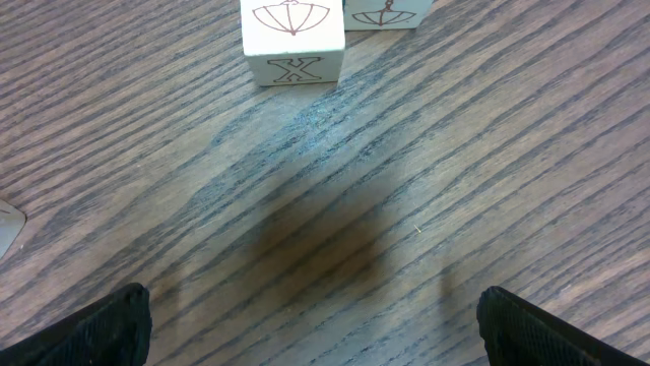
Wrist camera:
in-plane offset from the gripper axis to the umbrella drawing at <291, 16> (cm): 0.9 left and 7.5 up
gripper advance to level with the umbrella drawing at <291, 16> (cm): 3.3
